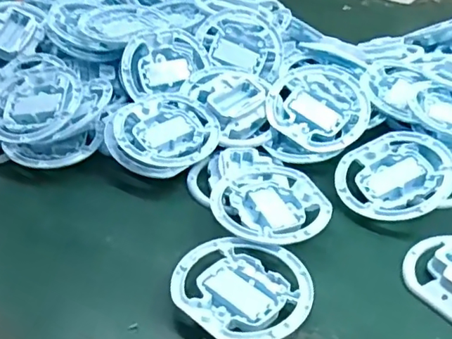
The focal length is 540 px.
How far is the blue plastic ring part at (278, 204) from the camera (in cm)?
48.3
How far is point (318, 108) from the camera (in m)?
0.564
